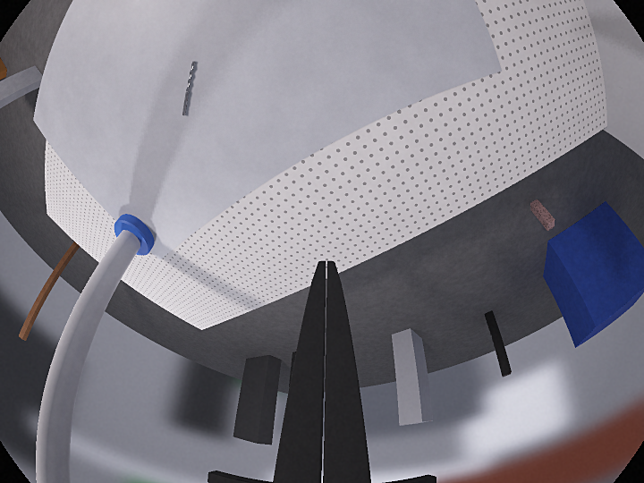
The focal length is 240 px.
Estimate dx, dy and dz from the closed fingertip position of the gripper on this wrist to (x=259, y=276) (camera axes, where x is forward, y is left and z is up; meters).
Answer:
(0.264, 0.115, -0.049)

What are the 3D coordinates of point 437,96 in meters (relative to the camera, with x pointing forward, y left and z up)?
(0.193, -0.121, 0.152)

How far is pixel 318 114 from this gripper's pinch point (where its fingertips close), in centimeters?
16.2

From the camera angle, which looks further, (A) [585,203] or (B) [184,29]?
(A) [585,203]

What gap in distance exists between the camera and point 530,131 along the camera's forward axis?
19.4 cm

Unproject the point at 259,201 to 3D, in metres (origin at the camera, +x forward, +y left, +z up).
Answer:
(0.300, 0.082, 0.052)

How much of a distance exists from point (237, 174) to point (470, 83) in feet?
0.956

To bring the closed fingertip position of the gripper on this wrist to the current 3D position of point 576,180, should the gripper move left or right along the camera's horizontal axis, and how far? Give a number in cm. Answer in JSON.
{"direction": "right", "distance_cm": 165.7}

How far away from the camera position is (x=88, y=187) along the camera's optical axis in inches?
10.76

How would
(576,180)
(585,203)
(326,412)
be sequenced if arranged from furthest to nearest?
(585,203) → (576,180) → (326,412)

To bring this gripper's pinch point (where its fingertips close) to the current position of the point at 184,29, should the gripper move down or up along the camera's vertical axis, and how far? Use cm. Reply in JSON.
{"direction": "up", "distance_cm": 23.4}

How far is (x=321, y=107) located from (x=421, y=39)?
128 mm

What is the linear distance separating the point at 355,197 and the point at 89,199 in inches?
19.36

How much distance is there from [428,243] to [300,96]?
4.216 ft

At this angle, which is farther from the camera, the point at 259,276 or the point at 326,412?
the point at 259,276

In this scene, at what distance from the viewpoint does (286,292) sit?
0.442m

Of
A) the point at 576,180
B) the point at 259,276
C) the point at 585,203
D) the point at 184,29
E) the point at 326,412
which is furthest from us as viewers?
the point at 585,203

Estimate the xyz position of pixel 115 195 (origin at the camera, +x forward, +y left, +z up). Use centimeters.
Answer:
(28.9, 35.3, 7.9)

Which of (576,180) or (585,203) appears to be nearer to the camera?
(576,180)

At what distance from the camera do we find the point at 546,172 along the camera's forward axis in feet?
2.849

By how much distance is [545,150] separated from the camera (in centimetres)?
20.6

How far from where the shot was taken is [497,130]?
0.205m

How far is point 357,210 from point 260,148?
0.144 m

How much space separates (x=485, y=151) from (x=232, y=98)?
30.0 centimetres

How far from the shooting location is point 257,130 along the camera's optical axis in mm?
232

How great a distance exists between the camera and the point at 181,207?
1.007ft

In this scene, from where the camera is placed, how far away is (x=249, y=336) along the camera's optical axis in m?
2.376
